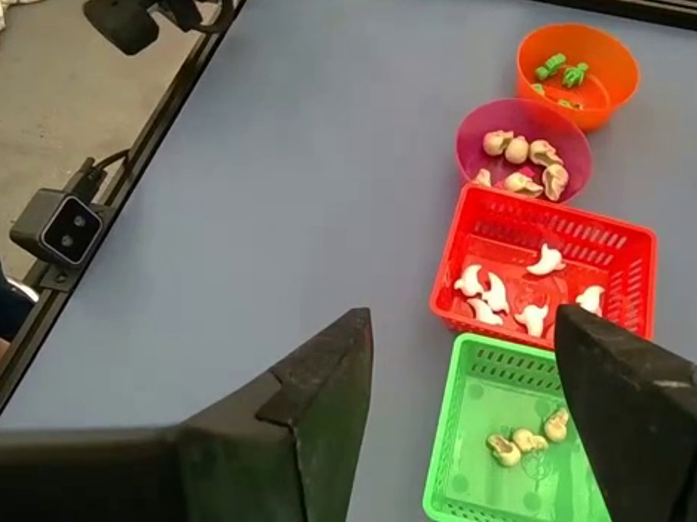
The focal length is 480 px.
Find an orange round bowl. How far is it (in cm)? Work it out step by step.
Pixel: (590, 46)
Edge pixels: (521, 43), (629, 99)
Span in the image = √((629 − 521)² + (99 − 43)²) = 122 px
Real span ≈ 11.9 cm
Depth = focal length × real span / span in the image = 480 × 11.9 / 122 = 46.8 cm
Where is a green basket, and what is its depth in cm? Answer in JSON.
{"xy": [501, 398], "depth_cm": 35.5}
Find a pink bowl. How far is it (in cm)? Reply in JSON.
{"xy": [522, 116], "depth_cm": 44.3}
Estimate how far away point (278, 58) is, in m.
0.51
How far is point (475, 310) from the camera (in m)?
0.38
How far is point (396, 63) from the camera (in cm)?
50.9
